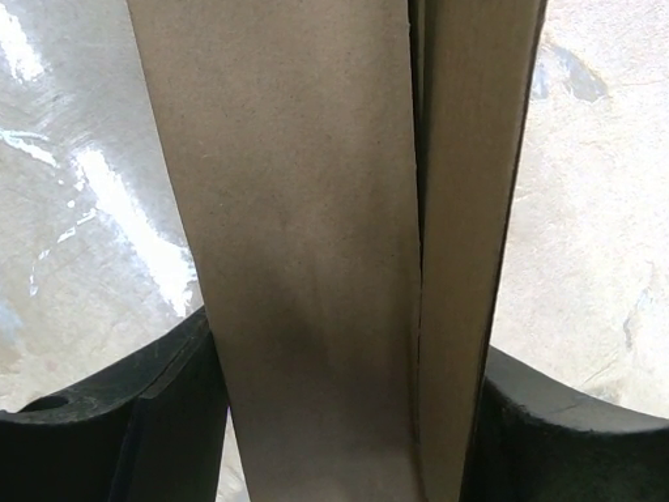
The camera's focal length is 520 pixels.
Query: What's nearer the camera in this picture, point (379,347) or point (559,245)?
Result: point (379,347)
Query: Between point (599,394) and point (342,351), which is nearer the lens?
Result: point (342,351)
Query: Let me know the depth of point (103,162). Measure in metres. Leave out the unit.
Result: 0.192
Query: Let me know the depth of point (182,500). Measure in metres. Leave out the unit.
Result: 0.084
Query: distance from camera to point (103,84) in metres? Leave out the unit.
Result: 0.184
